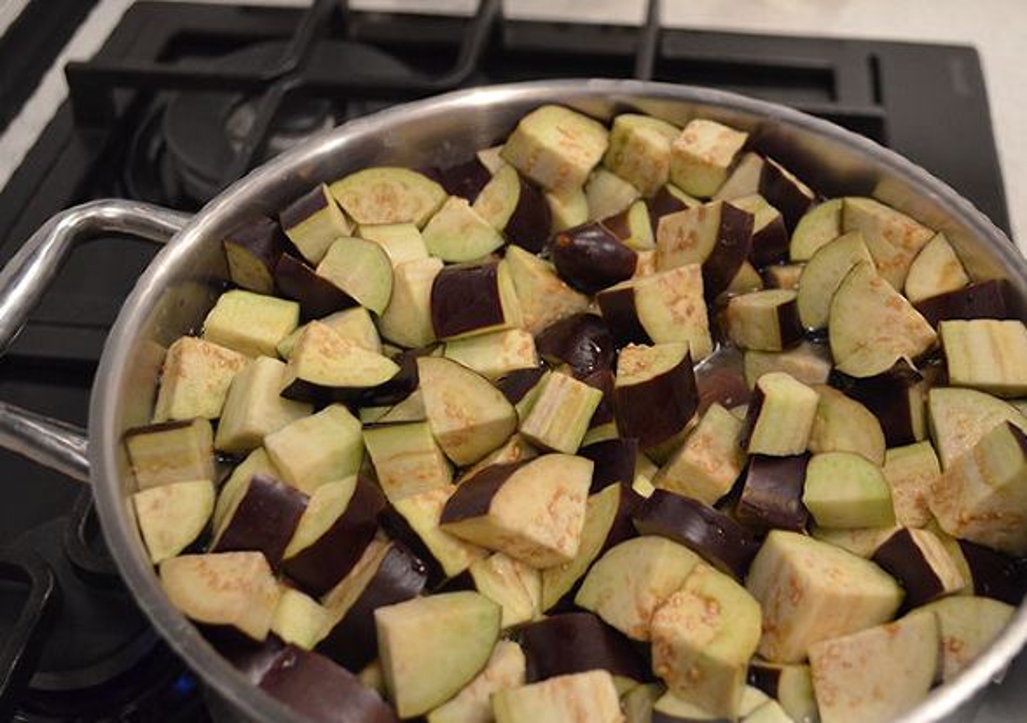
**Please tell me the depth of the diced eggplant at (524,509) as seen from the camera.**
49.3 cm

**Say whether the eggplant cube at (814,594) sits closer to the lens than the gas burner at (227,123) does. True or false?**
True

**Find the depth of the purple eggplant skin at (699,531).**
49.4 cm

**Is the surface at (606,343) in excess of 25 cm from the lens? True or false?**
True

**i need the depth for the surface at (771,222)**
57.5 cm

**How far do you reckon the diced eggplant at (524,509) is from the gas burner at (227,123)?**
24.3 cm

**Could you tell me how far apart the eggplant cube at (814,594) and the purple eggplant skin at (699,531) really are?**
3.5 cm

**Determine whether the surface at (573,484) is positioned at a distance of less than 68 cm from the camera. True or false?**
True

